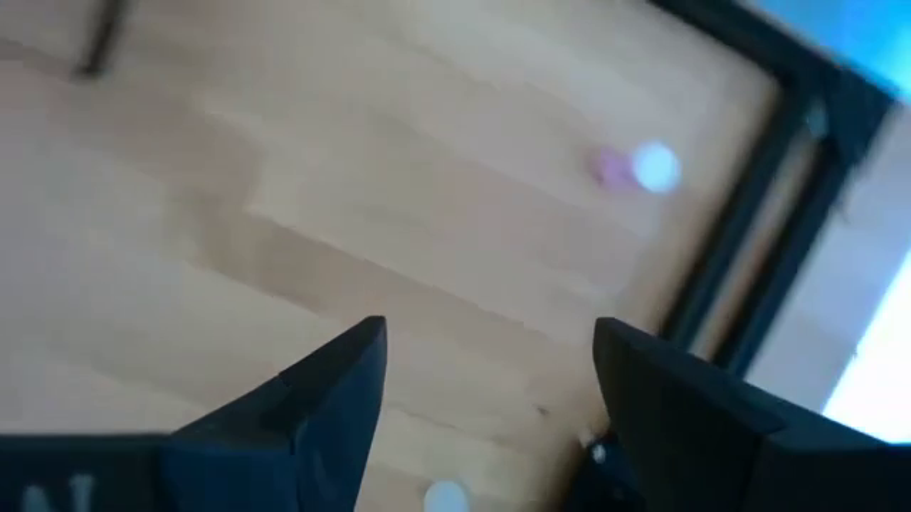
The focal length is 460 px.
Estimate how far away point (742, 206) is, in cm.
34.4
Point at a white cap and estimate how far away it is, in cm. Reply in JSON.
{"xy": [656, 165], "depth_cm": 33.7}
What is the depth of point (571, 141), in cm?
32.7
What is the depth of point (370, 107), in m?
0.31
